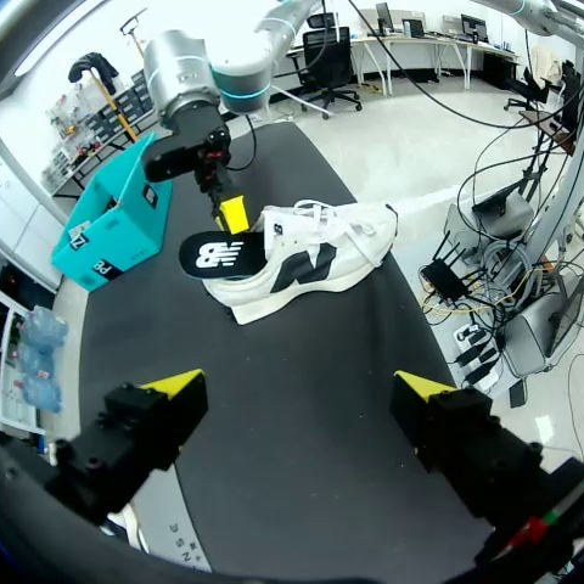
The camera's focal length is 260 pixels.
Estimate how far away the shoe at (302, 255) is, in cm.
35.8
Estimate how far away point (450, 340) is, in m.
0.839
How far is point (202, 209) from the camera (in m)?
0.548
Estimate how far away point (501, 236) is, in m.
0.790
